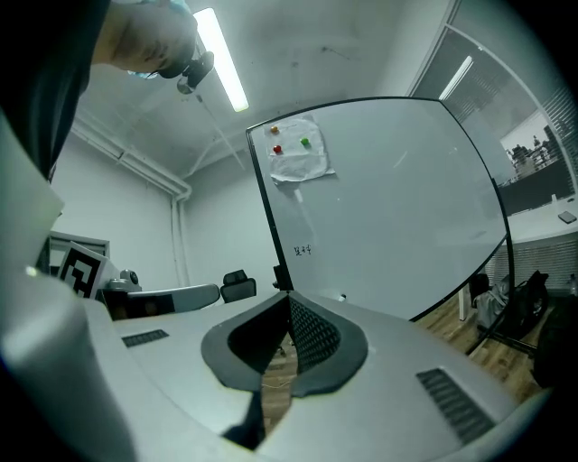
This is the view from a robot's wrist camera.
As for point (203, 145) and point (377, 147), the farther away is point (203, 145).
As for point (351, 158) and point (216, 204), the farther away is point (216, 204).
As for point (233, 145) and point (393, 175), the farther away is point (233, 145).
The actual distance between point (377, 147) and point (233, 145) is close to 2.73 m.
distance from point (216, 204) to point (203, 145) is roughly 1.17 m
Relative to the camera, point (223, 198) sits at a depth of 2.27 m.
